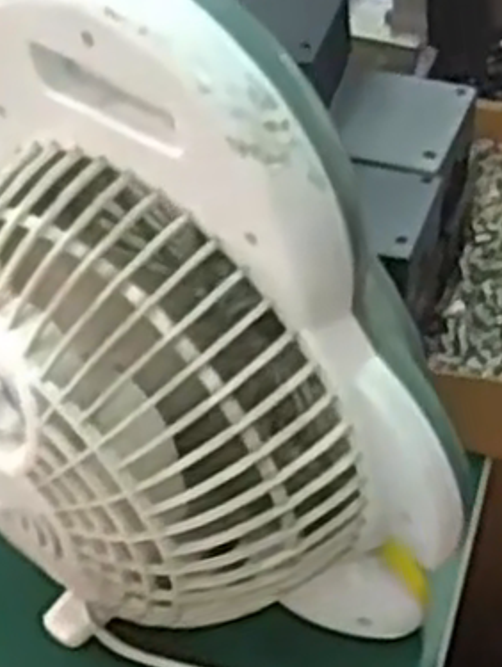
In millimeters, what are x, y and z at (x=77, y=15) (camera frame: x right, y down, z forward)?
(-56, -103, 418)

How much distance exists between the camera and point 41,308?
0.443 metres

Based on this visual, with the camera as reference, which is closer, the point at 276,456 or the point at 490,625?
the point at 276,456

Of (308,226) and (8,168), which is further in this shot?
(8,168)

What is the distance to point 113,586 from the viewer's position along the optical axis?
1.556ft

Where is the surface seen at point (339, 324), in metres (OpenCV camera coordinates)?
(0.030, -0.003, 0.443)

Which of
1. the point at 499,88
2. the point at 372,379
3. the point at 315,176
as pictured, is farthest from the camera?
the point at 499,88

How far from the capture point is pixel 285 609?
0.566 metres

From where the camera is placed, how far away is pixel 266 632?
55.9 centimetres

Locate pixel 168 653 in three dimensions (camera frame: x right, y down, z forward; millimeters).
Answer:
(-36, 140, 555)

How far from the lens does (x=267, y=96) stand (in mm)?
398

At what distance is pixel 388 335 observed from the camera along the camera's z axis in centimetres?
46.4

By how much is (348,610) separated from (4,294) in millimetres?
214

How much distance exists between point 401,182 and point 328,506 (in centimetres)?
22.7

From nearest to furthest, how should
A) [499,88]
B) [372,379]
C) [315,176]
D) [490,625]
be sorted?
[315,176]
[372,379]
[490,625]
[499,88]

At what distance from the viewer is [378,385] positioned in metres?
0.453

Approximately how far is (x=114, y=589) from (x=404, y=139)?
31.9 cm

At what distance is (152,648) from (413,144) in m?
0.296

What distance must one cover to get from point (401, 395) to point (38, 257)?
137mm

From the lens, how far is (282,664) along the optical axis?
0.549 meters

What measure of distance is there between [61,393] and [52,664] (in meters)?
0.174

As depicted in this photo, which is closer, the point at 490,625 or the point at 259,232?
the point at 259,232

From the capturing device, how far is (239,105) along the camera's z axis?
0.397 meters
